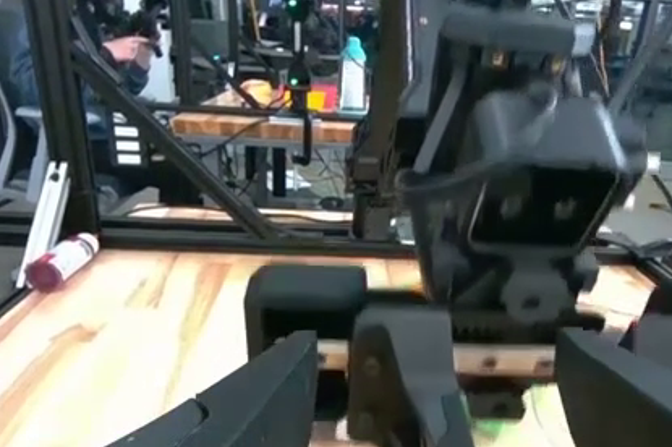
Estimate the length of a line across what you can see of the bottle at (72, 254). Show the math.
Actual span ≈ 9.1 cm
Edge pixels: (30, 286), (96, 238)
Apparent span = √((96 - 30)² + (286 - 238)²) = 82 px
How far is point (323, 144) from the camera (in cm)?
160.5
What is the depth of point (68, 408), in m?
0.385
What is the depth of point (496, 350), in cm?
19.2
